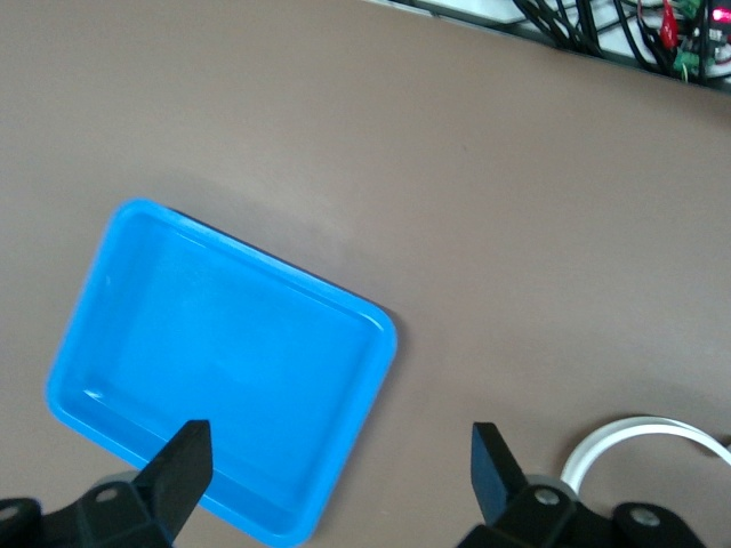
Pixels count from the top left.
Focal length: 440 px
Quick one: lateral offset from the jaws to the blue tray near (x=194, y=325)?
Close to 18.1 cm left.
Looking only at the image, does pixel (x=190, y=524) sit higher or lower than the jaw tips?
In the image, pixel (x=190, y=524) appears lower than the jaw tips.
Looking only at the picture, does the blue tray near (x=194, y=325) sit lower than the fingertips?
No.
